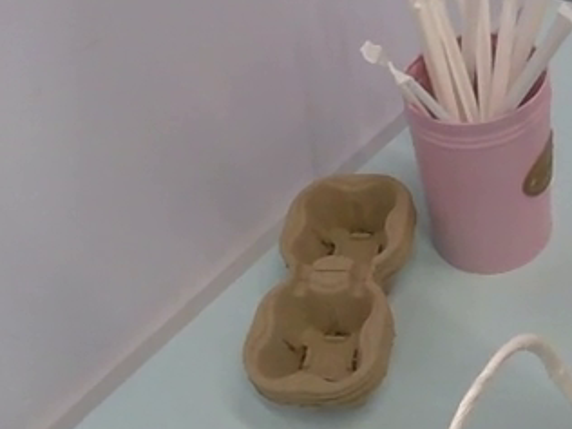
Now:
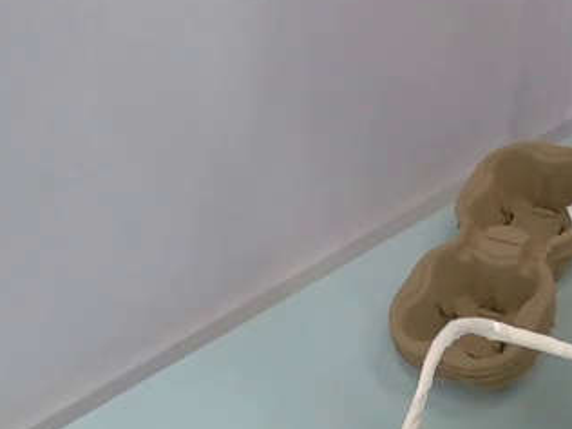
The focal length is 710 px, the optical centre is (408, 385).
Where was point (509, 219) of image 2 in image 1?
[331, 249]
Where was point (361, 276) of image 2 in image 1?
[205, 331]
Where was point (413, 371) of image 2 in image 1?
[277, 407]
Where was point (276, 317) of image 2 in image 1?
[130, 390]
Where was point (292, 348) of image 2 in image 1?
[155, 415]
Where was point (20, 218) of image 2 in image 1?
out of view
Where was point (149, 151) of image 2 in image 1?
out of view
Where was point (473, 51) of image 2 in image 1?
[260, 103]
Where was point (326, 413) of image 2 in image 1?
out of view
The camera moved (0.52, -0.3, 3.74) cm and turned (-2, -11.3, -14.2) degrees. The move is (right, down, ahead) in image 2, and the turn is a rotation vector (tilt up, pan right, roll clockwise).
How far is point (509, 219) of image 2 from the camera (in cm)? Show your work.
Match in image 1: (331, 249)
Lens distortion: small
With the camera's turn undone = (331, 249) rotated by (2, 11.3, 14.2) degrees = (509, 225)
Disparity in y = 225 - 219 = 6 px, too small to triangulate
Depth by eye ≈ 57.0 cm
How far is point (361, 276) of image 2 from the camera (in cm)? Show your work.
Match in image 1: (205, 331)
Lens distortion: small
With the camera's turn undone = (205, 331) rotated by (2, 11.3, 14.2) degrees = (370, 279)
Disparity in x = 370 - 361 = 9 px, too small to triangulate
Depth by eye ≈ 60.9 cm
